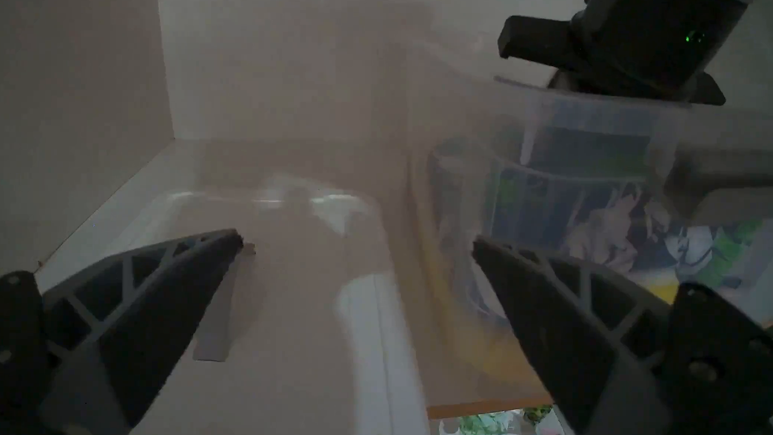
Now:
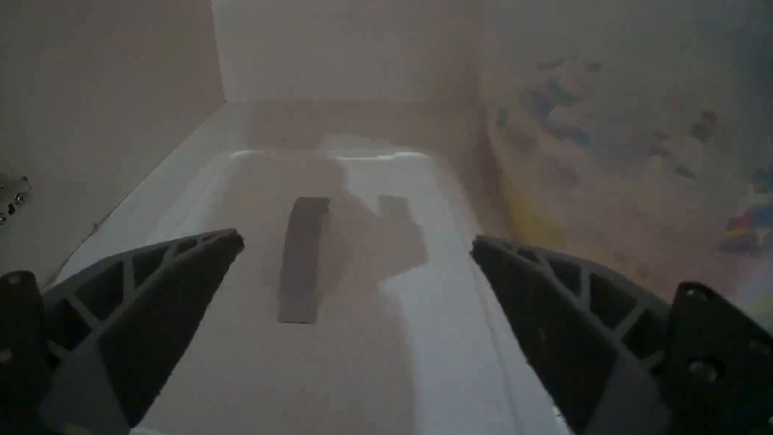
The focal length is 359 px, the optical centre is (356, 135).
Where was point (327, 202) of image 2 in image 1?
[253, 246]
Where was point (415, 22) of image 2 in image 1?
[355, 68]
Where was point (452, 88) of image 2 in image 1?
[392, 129]
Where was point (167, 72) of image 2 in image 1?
[112, 114]
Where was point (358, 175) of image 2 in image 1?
[289, 218]
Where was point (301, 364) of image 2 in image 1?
[210, 396]
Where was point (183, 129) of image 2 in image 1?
[127, 169]
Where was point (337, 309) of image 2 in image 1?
[248, 348]
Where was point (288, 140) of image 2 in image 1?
[229, 181]
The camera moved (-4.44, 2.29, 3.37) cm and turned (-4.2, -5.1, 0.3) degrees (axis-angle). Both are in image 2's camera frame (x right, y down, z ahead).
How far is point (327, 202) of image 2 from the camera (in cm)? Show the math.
Same point in image 1: (253, 246)
Lens distortion: small
Corrected for the turn = (253, 246) rotated by (4.2, 5.1, -0.3) degrees = (289, 216)
Disparity in x = 289 − 327 = -38 px
Pixels from centre = 289 − 356 = -67 px
Depth = (focal length × move right − pixels from centre × move ahead) / disparity = (359 × (-4.44) − (-67) × 3.37) / (-38) = (-1593.96 − (-225.79)) / (-38) = -1368.17 / (-38) = 36.0 cm
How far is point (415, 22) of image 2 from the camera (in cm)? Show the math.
Same point in image 1: (355, 68)
Lens distortion: small
Corrected for the turn = (355, 68) rotated by (4.2, 5.1, -0.3) degrees = (387, 40)
Disparity in x = 387 − 415 = -28 px
Pixels from centre = 387 − 356 = 31 px
Depth = (focal length × move right − pixels from centre × move ahead) / disparity = (359 × (-4.44) − 31 × 3.37) / (-28) = (-1593.96 − 104.47) / (-28) = -1698.43 / (-28) = 60.7 cm
